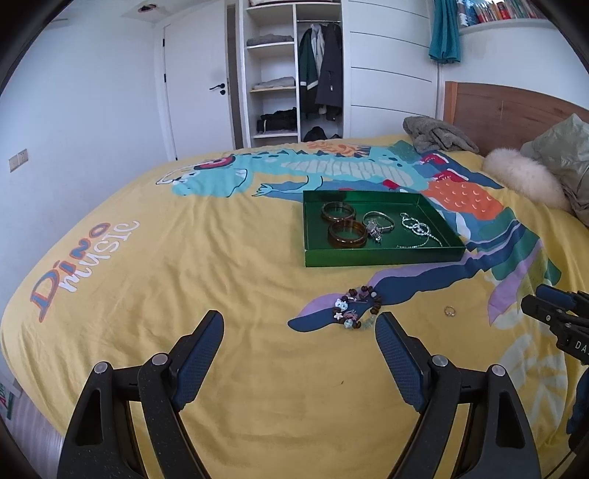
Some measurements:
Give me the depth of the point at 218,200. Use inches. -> 21.9 in
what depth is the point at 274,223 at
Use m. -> 0.462 m
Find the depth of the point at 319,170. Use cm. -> 70.9 cm
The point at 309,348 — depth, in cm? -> 25.3 cm
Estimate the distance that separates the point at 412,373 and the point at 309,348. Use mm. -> 200 mm
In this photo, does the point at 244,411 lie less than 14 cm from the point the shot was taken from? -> no
